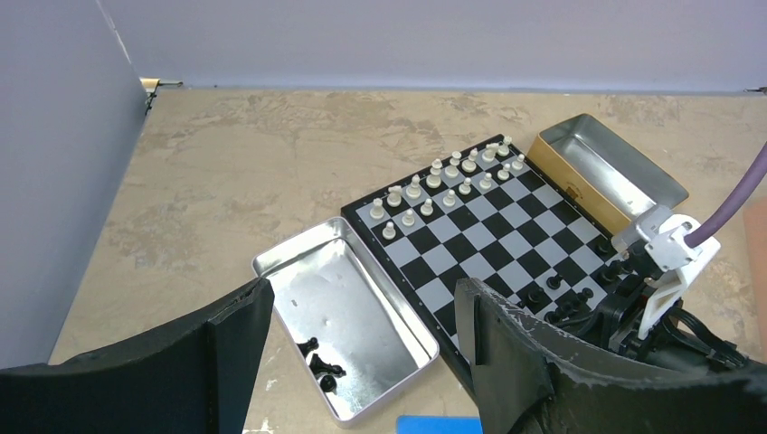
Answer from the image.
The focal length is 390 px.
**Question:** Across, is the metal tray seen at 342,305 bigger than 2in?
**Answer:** yep

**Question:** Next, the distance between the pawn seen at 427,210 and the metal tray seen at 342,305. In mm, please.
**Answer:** Straight-line distance, the pawn seen at 427,210 to the metal tray seen at 342,305: 159mm.

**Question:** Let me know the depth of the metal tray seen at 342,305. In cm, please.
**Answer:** From the viewpoint of this photo, the metal tray seen at 342,305 is 43.3cm away.

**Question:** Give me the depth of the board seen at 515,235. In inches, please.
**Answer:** From where the picture was taken, the board seen at 515,235 is about 19.2in away.

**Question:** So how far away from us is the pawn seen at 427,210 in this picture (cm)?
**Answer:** From the lens, the pawn seen at 427,210 is about 49.3cm away.

